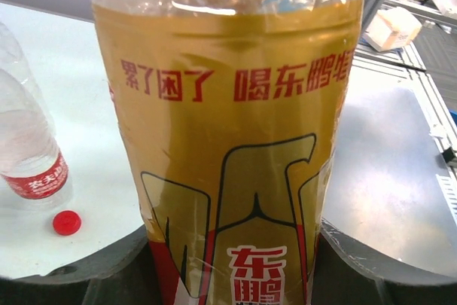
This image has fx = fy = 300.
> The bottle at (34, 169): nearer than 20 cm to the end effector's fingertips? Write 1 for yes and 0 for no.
0
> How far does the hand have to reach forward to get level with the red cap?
about 11.6 cm
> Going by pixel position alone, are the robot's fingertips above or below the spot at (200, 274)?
above
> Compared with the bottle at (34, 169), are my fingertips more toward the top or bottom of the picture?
bottom
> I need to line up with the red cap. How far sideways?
22.4 cm to the left
